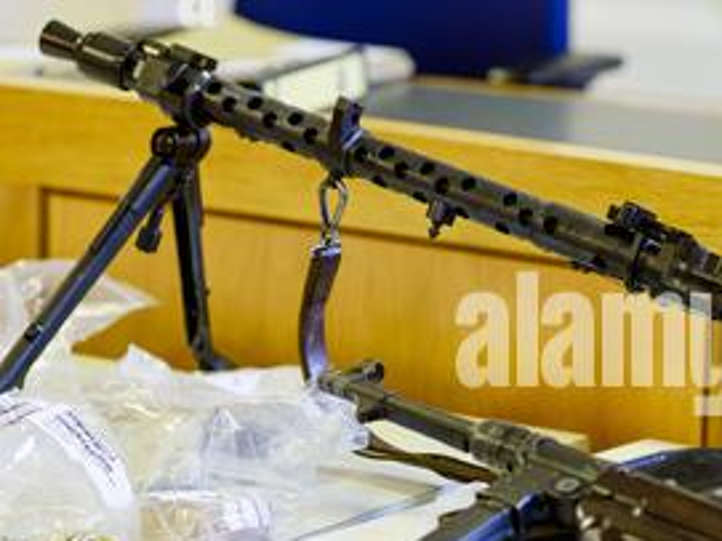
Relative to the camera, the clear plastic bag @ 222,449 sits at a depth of 3.50 m.
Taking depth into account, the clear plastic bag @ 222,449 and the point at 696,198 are 0.54 m apart.
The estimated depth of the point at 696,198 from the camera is 3.67 m.
